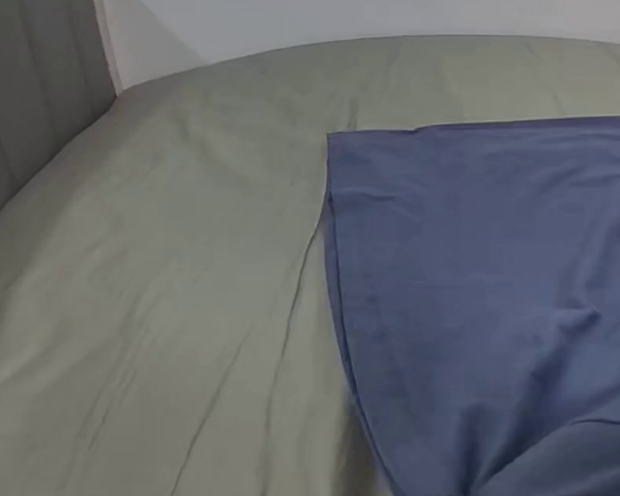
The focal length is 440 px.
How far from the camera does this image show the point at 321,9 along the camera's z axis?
39.84 inches

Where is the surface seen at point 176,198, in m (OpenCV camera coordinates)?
(-0.145, -0.055, 0.474)

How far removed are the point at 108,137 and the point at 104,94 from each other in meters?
0.334

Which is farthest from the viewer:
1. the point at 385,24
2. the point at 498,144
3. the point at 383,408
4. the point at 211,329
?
the point at 385,24

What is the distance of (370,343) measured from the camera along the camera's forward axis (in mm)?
252

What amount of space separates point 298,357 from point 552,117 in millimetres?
456

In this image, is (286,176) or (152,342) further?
(286,176)

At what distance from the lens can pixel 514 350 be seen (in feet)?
0.707

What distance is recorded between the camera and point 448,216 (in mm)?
337

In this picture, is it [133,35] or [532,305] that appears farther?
[133,35]

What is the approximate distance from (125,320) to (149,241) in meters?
0.101

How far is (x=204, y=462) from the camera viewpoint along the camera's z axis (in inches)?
8.76

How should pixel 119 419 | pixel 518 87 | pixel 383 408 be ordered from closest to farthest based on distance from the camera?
pixel 383 408, pixel 119 419, pixel 518 87

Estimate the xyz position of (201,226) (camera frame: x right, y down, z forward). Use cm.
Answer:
(-10.1, -2.2, 41.3)

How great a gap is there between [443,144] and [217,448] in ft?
1.169

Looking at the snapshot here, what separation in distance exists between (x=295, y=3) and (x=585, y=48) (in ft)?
2.291

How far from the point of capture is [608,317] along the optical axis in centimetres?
21.8

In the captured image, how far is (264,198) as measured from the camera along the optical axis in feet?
1.408

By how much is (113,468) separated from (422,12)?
110.3 centimetres

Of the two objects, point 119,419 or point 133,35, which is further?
point 133,35

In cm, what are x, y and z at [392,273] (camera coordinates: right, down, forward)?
(5.5, 1.7, 29.6)

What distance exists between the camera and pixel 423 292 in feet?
0.901

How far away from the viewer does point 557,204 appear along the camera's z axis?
0.323 metres
